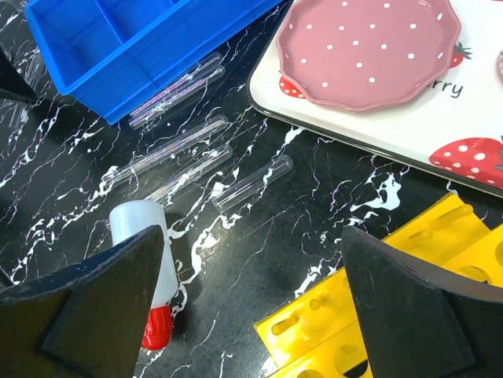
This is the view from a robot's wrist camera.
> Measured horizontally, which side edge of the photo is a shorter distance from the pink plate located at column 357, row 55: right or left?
right
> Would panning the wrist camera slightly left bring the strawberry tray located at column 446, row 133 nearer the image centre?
no
